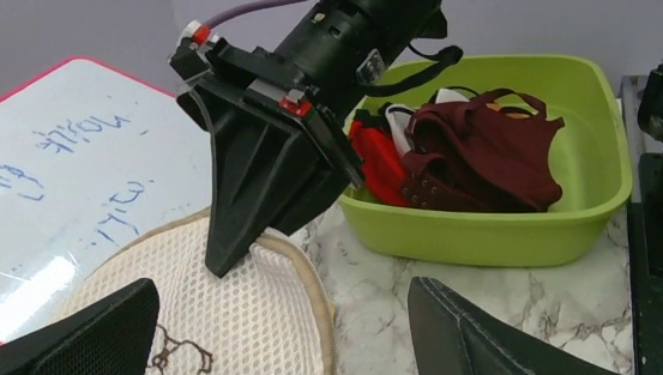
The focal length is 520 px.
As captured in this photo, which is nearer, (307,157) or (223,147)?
(307,157)

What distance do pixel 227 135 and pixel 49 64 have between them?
0.588m

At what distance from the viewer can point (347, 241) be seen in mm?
560

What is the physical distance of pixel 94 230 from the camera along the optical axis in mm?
499

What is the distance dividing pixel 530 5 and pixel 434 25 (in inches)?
20.06

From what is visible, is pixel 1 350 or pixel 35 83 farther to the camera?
pixel 35 83

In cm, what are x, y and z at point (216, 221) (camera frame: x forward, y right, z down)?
(26.1, -5.9, 1.7)

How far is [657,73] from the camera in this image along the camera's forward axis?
46.2cm

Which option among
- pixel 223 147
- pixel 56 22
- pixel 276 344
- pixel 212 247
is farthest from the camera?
pixel 56 22

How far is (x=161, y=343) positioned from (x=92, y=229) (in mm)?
312

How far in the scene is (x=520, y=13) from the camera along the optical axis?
0.772m

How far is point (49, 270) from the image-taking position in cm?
45.0

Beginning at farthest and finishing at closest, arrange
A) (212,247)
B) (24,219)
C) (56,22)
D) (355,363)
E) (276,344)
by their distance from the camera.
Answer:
(56,22) → (24,219) → (355,363) → (212,247) → (276,344)

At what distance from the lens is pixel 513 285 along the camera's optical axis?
0.475 metres

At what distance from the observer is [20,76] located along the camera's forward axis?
692 mm

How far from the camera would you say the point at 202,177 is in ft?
2.012

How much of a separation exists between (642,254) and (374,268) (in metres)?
0.245

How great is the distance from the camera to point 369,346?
1.434 feet

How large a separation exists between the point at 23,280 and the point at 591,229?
48.9 cm

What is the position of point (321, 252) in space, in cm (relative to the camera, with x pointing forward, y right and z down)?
(55.2, -1.1, 7.0)

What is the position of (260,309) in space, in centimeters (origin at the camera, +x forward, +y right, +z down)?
(23.4, -3.3, 5.6)

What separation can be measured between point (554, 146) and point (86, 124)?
56.6 cm

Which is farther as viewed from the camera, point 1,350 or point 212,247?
point 212,247
